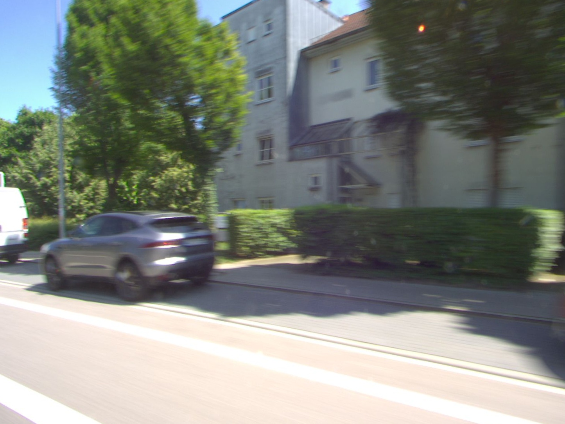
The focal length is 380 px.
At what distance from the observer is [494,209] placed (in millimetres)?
7186

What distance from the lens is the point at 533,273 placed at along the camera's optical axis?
22.5 ft

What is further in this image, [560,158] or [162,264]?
[560,158]

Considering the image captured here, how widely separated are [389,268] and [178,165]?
30.4 m

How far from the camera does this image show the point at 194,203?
33.2 metres

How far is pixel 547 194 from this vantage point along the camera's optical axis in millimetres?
11529

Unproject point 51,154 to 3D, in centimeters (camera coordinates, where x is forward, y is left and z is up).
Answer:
(2751, 1551, 372)

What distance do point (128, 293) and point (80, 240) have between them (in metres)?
1.76

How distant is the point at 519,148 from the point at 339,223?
7.51 metres

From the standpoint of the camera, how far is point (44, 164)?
2720 centimetres

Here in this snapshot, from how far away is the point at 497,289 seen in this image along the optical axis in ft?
22.8

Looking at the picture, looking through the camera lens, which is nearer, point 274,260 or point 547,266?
point 547,266

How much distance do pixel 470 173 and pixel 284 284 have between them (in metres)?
8.82

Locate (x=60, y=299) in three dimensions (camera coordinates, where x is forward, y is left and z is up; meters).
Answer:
(7.60, 4.16, -1.59)

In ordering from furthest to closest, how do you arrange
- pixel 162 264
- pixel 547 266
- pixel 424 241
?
pixel 547 266 → pixel 424 241 → pixel 162 264

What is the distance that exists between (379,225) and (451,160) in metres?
7.05

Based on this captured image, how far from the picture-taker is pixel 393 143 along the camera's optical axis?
604 inches

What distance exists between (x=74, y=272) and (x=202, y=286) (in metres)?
2.65

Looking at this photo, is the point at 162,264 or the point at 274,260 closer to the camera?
the point at 162,264

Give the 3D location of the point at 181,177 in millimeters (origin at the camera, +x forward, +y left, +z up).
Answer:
(31283, 7944, 2636)

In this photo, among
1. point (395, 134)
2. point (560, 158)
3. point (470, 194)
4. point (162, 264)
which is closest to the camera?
point (162, 264)

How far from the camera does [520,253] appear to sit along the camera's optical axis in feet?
23.8

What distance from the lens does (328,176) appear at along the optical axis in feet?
51.7
